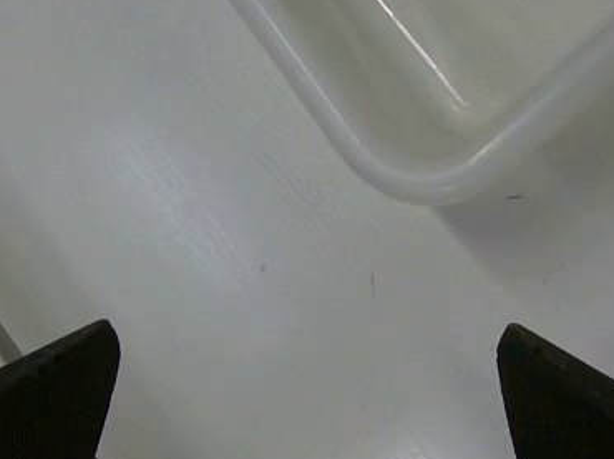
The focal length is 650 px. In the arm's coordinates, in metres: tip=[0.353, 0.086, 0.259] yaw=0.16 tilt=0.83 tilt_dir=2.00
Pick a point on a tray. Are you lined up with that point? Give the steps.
Tray: pixel (443, 17)
Spot straight below the gripper: (441, 257)
Offset right in the image ≈ 0.000 m
Offset up in the image ≈ 0.137 m
Image right, in the arm's axes = (cos(yaw), sin(yaw)) = (cos(0.16), sin(0.16)) = (0.987, 0.159)
Image up, in the arm's axes = (-sin(yaw), cos(yaw)) = (-0.159, 0.987)
Move = offset right · image right + offset up · image up = 0.000 · (0.987, 0.159) + 0.137 · (-0.159, 0.987) = (-0.022, 0.135) m
Goal = tip + move = (0.353, 0.086) + (-0.022, 0.135) = (0.331, 0.221) m
Length of the move = √((-0.022)² + 0.135²) = 0.137 m
Lined up (within 0.02 m)? 0.137 ≥ 0.02, so no
